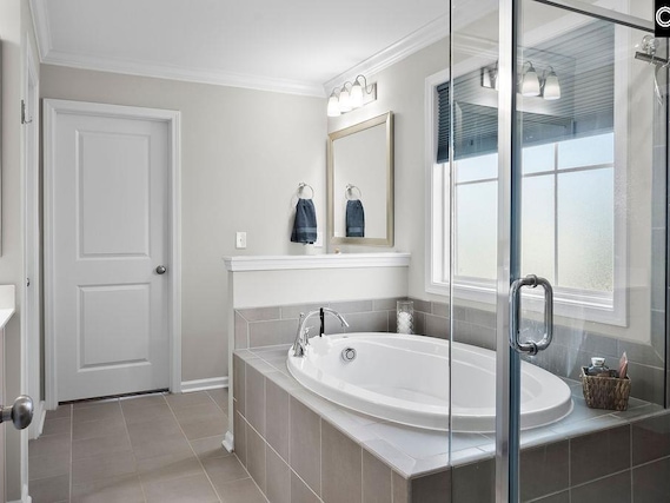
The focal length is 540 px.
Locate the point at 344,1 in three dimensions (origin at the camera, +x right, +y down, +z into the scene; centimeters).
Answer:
(5, -129, 279)

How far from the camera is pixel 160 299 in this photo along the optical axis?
3923 millimetres

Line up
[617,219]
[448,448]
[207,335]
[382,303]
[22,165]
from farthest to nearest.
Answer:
1. [207,335]
2. [382,303]
3. [22,165]
4. [448,448]
5. [617,219]

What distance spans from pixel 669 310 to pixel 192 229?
10.9ft

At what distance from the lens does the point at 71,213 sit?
366cm

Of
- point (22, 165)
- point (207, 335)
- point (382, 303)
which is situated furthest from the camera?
point (207, 335)

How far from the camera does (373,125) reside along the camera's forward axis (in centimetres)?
366

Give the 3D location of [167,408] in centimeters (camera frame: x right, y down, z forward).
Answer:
(-110, 103, 359)

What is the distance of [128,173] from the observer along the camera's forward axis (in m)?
3.82

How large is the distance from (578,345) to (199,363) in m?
3.23

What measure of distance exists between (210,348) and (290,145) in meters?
1.67

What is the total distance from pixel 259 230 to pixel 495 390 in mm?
3027

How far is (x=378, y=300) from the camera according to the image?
10.9 ft

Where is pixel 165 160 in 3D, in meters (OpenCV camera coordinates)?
(-1.22, -0.65, 3.93)

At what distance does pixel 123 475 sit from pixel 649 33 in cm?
271

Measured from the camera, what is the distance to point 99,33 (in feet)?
10.6

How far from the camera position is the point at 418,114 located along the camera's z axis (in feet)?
10.8

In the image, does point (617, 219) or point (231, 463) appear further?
point (231, 463)

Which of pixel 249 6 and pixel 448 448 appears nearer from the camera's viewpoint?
pixel 448 448

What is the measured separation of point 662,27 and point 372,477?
1.38 meters

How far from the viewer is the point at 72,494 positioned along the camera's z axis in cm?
242

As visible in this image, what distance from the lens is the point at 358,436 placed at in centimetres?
173

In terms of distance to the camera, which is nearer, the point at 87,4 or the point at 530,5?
the point at 530,5
